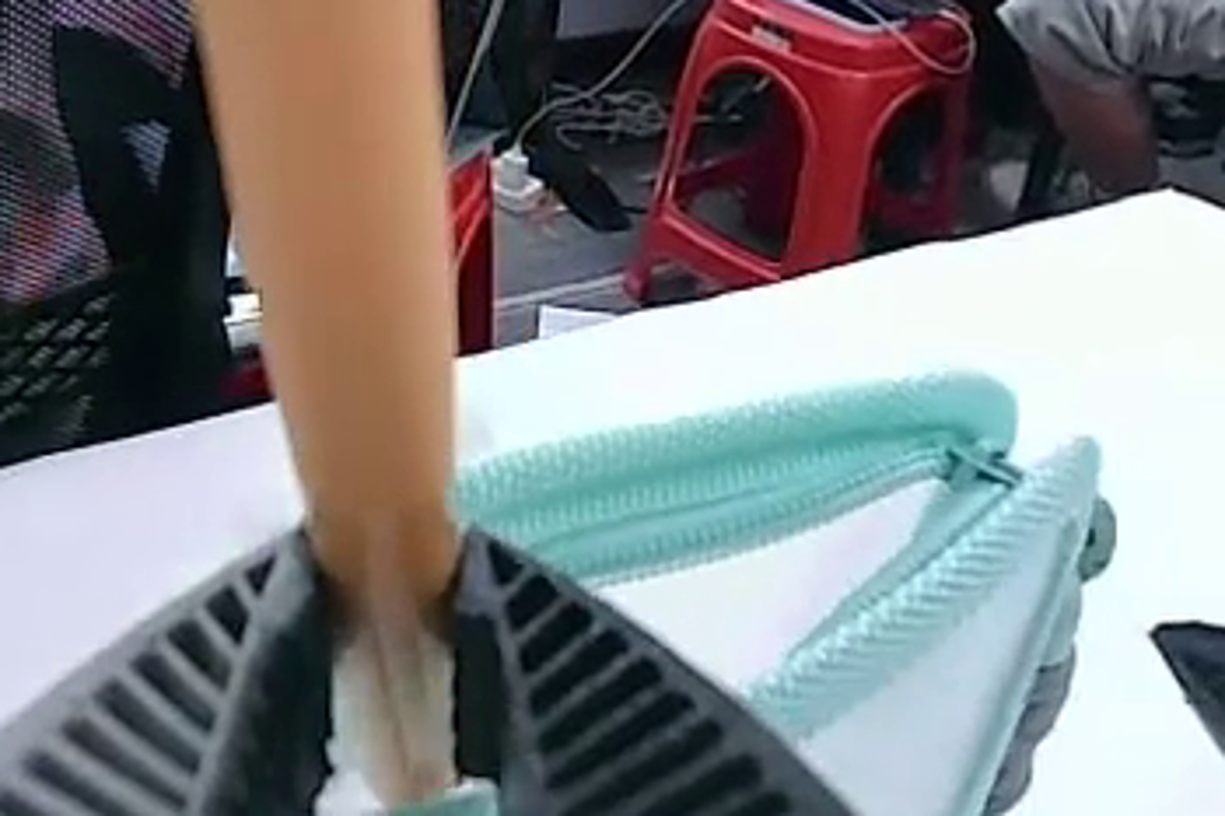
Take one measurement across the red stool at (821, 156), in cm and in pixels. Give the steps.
True size ≈ 44.0 cm
Edges: (674, 116), (958, 194)
Size in the image = √((958 - 674)² + (194 - 116)²) = 295 px
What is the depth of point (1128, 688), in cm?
46.8
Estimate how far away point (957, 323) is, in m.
0.651
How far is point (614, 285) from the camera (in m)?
2.347
